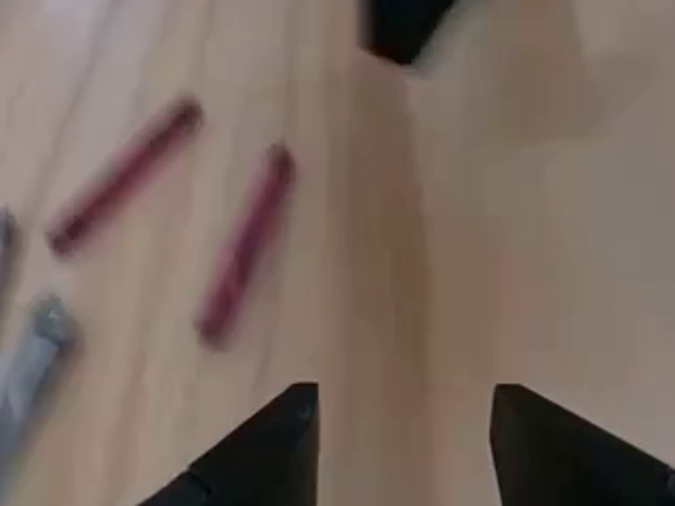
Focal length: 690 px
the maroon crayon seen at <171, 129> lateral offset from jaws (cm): 8.3 left
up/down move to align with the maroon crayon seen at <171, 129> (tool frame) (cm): 2.6 up
